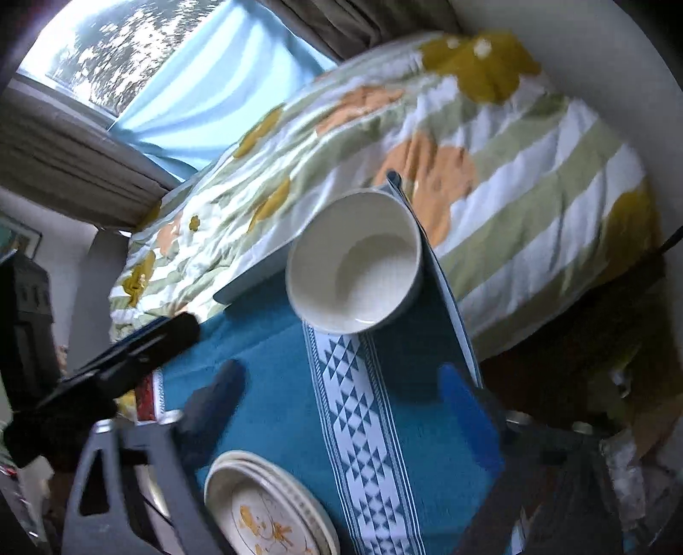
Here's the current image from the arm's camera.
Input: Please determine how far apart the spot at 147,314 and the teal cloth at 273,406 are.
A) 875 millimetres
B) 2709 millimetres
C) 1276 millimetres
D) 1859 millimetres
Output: A
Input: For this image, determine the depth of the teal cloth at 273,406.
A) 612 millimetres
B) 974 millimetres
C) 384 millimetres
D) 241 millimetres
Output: D
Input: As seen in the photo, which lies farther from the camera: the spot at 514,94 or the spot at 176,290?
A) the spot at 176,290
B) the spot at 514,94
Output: A
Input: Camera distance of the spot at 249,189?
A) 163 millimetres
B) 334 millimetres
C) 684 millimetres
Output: C
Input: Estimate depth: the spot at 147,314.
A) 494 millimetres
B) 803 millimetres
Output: B
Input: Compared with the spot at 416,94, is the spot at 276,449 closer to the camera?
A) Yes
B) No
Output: A
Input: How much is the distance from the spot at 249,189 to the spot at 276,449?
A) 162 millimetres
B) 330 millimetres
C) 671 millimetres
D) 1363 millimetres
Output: C
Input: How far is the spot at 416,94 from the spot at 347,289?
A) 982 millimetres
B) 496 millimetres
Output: B
